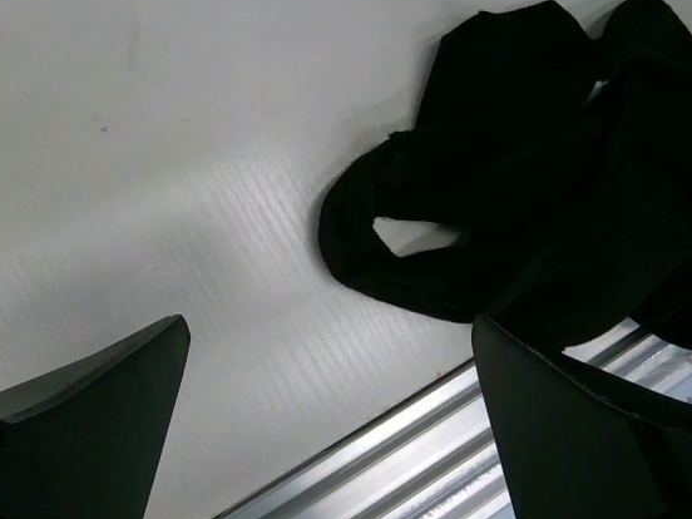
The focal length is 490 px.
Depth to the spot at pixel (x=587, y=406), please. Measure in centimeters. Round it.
approximately 8 cm

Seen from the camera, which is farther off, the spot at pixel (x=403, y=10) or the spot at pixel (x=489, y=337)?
the spot at pixel (x=403, y=10)

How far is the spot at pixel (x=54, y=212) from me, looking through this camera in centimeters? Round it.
approximately 23 cm

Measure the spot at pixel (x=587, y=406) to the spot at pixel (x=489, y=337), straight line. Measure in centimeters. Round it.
approximately 5 cm

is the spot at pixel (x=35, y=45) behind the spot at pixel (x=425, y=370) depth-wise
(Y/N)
N

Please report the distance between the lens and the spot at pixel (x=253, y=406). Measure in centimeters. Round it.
approximately 26 cm

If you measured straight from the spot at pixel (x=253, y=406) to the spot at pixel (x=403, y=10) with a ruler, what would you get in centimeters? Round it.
approximately 23 cm

